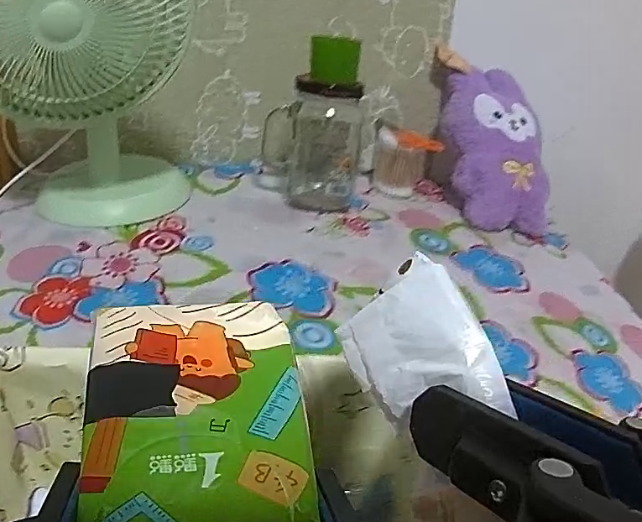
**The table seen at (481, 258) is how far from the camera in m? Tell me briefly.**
Roughly 0.532 metres.

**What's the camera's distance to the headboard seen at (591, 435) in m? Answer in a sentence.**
I can't see the headboard here.

